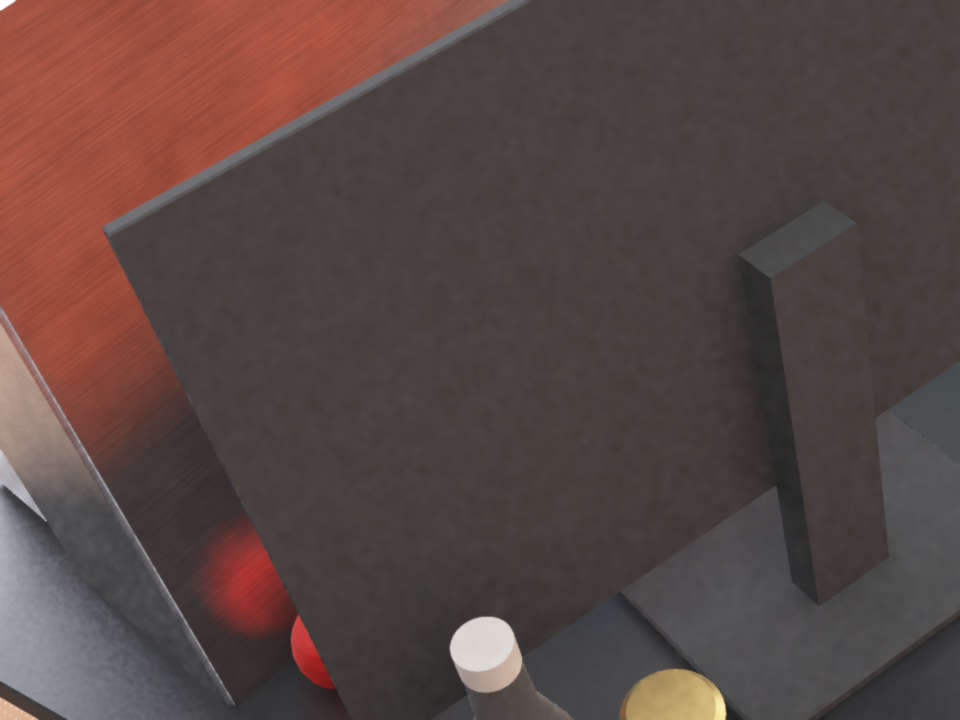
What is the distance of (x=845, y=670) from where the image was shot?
962 millimetres

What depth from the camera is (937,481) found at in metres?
1.043

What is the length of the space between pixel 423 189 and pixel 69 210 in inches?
8.39

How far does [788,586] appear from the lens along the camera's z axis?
1.013m

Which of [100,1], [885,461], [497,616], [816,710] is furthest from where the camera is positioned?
[885,461]

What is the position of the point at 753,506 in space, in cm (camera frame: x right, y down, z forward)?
(17.5, 9.4, 106.3)

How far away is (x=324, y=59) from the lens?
2.937ft

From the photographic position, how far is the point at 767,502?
1.062 meters

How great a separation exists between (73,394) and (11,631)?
0.346 meters

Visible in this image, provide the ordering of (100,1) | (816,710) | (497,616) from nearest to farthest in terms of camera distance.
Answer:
(100,1) < (497,616) < (816,710)

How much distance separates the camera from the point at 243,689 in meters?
1.053

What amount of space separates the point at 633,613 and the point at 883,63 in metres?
0.389

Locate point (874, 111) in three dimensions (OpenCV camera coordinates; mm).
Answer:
(197, -124, 832)

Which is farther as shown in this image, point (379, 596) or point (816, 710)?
point (816, 710)

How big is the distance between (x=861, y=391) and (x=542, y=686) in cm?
27.2

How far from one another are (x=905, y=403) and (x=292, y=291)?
552 mm

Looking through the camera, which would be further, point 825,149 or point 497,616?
point 497,616

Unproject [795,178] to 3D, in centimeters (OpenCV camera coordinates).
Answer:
(15.7, -9.0, 82.6)

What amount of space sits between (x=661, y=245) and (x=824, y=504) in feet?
0.741

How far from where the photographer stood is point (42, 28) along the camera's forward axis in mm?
770

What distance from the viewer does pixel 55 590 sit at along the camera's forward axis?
116.5 cm

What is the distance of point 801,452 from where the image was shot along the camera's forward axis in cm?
90.4
